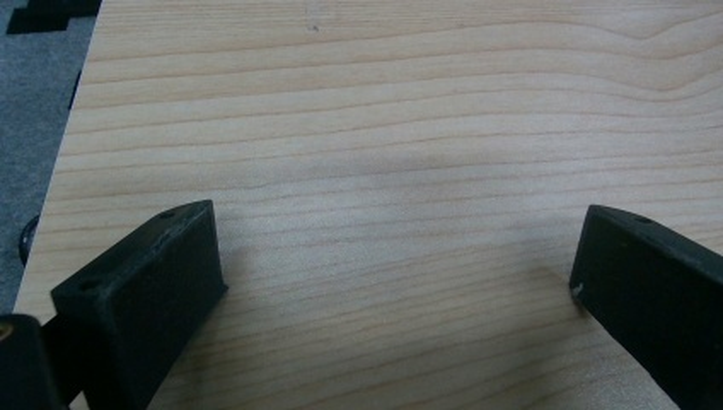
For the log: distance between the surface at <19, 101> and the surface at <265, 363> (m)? Around 1.078 m, point to point.
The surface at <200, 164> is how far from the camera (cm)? 11.5 cm, roughly.
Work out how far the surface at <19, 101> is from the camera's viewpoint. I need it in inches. About 32.5 in.
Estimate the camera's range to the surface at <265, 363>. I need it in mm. It's 92 mm away.
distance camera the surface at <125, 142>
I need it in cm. That's 11.8 cm.
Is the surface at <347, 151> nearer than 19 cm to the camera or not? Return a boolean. True
